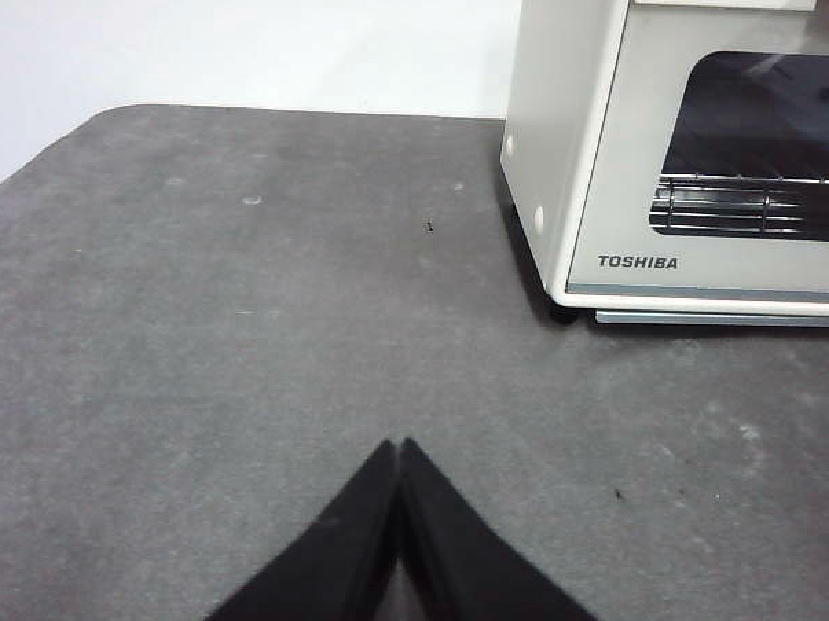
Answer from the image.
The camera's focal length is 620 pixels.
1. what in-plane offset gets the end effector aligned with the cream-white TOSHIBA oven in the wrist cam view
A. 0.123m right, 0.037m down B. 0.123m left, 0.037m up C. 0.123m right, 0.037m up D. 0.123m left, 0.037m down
C. 0.123m right, 0.037m up
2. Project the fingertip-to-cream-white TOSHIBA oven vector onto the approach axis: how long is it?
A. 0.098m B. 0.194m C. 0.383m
B. 0.194m
